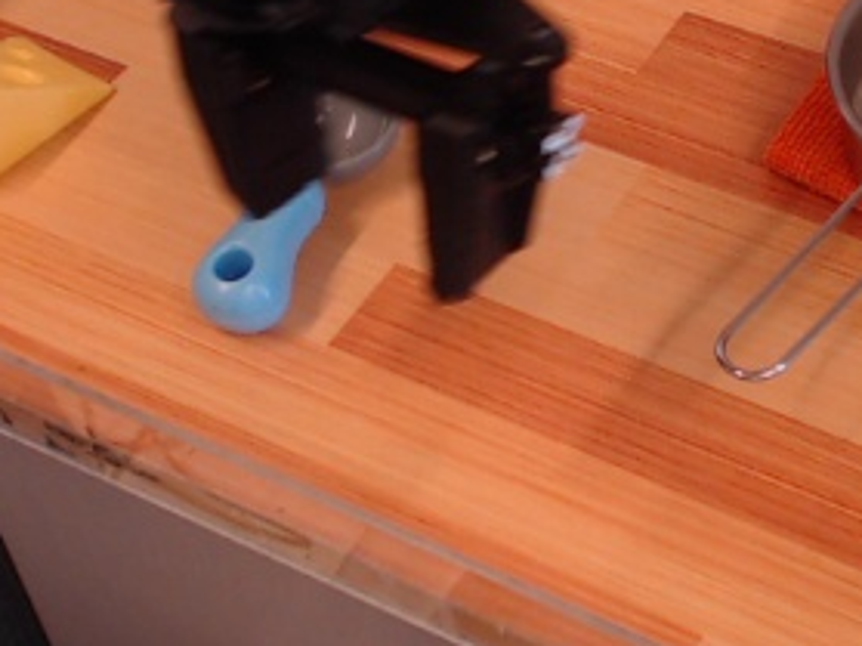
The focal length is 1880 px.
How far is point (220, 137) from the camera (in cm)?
40.4
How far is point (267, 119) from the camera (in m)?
0.41
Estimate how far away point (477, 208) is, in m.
0.37
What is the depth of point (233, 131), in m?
0.40
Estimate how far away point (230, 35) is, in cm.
39.0
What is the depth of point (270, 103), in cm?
40.9
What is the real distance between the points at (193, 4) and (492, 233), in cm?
7.8
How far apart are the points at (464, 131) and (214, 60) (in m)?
0.07
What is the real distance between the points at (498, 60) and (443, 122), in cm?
1.7
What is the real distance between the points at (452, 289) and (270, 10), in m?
0.07
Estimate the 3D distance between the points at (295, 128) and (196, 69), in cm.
3.1
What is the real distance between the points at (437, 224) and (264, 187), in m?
0.06
